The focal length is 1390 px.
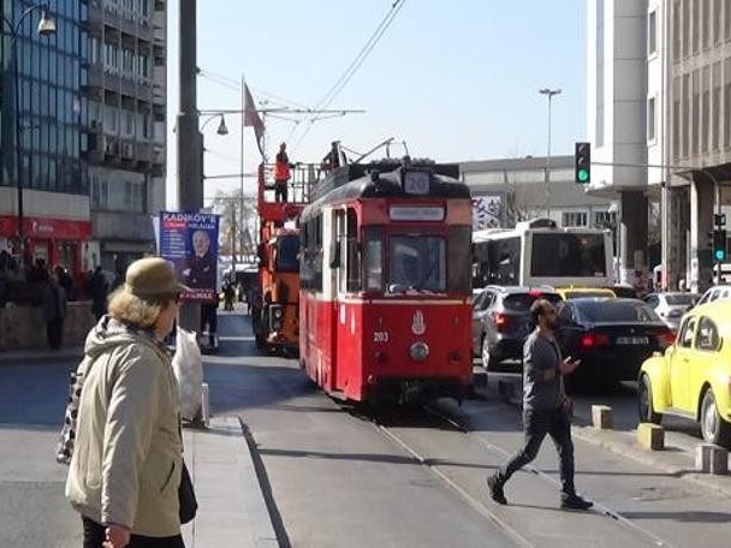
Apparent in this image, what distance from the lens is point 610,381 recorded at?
2376 cm

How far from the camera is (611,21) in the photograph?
7364 centimetres

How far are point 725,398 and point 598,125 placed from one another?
203 ft

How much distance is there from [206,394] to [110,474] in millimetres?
11893

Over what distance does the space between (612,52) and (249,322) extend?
28.5m

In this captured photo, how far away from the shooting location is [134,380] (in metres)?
5.09

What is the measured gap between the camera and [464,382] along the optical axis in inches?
734

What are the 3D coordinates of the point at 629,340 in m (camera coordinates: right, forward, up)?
(4.33, 22.91, -1.10)

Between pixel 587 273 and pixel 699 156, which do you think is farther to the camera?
pixel 699 156

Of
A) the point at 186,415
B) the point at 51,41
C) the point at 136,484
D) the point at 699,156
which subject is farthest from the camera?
the point at 51,41

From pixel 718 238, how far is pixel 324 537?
4019 cm

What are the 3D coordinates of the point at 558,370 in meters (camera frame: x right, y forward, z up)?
(1.66, 11.96, -0.83)

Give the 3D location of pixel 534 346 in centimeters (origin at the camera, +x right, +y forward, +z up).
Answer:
(146, 1205, -63)

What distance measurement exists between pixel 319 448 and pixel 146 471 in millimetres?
10950

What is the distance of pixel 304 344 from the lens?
2364 cm

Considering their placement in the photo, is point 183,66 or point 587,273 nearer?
point 183,66

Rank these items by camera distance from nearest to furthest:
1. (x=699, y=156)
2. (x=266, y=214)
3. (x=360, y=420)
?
(x=360, y=420)
(x=266, y=214)
(x=699, y=156)

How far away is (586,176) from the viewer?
45803mm

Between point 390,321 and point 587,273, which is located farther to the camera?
point 587,273

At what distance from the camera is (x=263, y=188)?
3308 centimetres

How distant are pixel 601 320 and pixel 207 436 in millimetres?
9785

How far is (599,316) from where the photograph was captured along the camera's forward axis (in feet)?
77.2

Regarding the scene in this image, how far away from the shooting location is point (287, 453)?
15.6 meters
